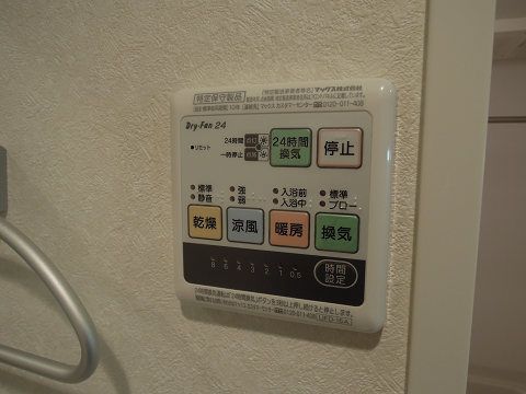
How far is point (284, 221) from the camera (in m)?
0.179
